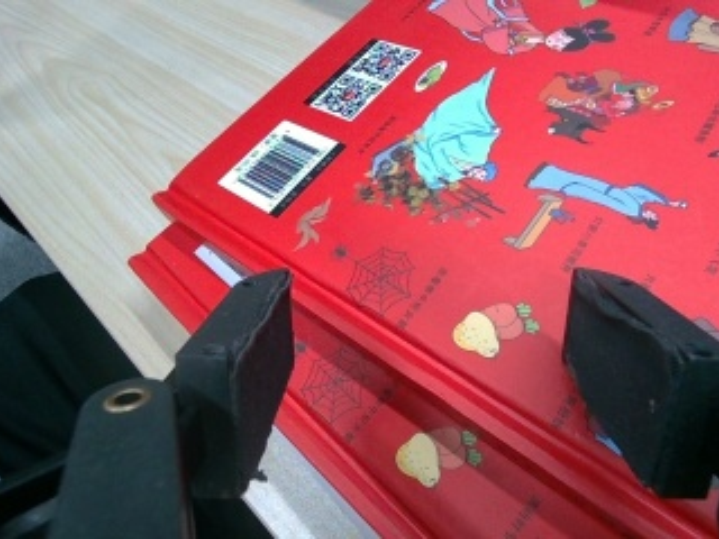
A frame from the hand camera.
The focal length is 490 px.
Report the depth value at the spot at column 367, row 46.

18.9 cm

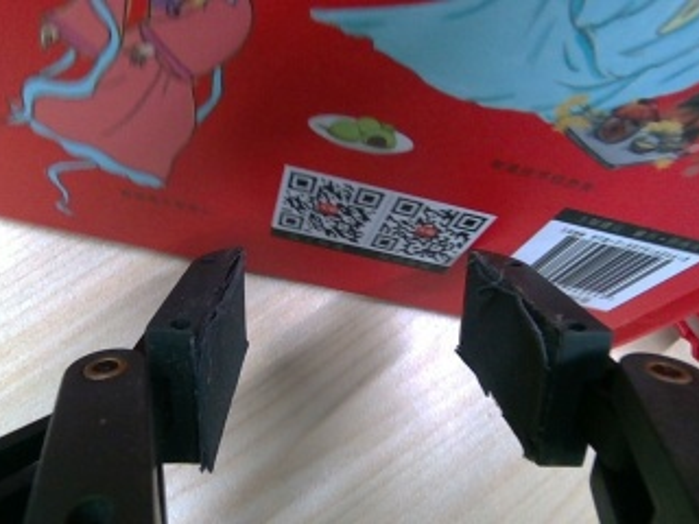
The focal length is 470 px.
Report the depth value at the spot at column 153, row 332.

6.7 cm

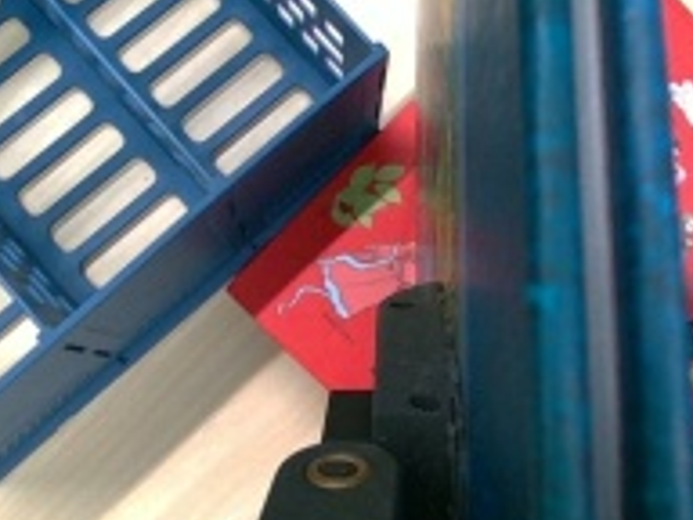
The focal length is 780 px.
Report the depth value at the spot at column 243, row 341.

38.4 cm

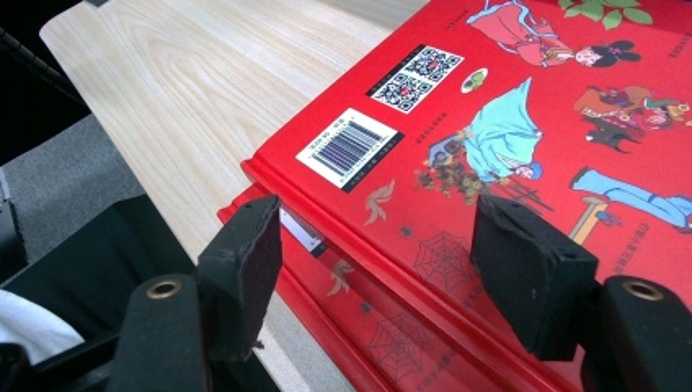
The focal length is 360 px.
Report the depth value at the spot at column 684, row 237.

9.8 cm

